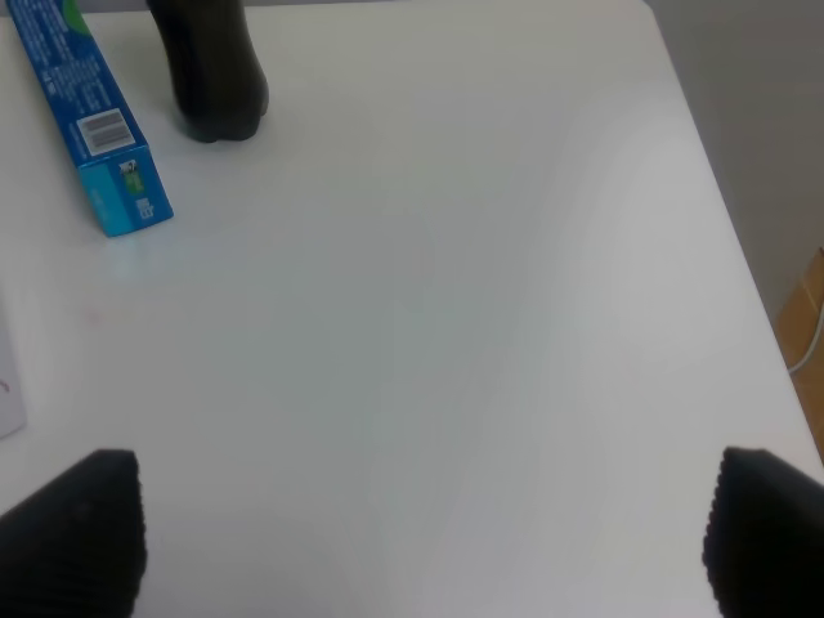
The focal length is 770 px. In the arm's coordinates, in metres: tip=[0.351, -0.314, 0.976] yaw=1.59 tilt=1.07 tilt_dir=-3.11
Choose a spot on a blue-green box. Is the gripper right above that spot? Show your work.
Blue-green box: pixel (90, 121)
Where the gripper would land: below the picture
Offset right in the picture ≈ -0.190 m
Offset up in the picture ≈ 0.318 m
Picture right, in the arm's axes = (cos(yaw), sin(yaw)) = (cos(1.59), sin(1.59)) = (-0.019, 1.000)
Picture up, in the arm's axes = (-sin(yaw), cos(yaw)) = (-1.000, -0.019)
Move = offset right · picture right + offset up · picture up = -0.190 · (-0.019, 1.000) + 0.318 · (-1.000, -0.019) = (-0.314, -0.196) m
New position = tip + move = (0.351, -0.314) + (-0.314, -0.196) = (0.037, -0.510) m
Length of the move = √((-0.314)² + (-0.196)²) = 0.370 m
Lined up (within 0.02 m)? 0.370 ≥ 0.02, so no
